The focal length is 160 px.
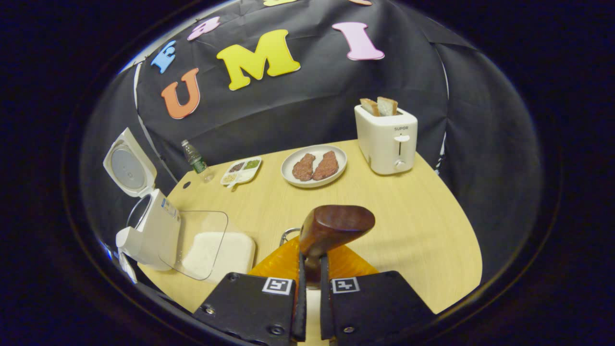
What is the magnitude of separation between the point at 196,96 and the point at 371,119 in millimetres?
855

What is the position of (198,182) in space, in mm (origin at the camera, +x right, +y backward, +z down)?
(-530, -605, 36)

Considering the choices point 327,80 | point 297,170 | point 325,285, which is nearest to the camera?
point 325,285

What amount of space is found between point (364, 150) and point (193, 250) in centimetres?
60.2

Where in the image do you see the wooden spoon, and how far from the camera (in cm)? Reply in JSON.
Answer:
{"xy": [334, 228], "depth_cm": 6.3}

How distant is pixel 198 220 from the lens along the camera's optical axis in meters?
0.388

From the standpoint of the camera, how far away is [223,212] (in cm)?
40.3

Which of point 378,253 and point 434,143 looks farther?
point 434,143

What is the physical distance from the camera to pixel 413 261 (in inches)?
7.17

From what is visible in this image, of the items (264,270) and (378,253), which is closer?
(264,270)

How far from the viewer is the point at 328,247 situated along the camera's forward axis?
8.0 centimetres

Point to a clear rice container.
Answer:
[211,248]

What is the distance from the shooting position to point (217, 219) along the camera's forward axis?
1.246 ft

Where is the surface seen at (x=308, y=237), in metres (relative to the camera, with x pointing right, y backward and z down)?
(0.000, -0.081, 0.039)

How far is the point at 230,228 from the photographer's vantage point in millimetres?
344

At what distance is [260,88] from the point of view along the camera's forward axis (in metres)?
0.566

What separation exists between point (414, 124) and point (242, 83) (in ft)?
2.330

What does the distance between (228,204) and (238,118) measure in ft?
1.594

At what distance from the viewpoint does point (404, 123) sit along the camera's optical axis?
0.911 ft
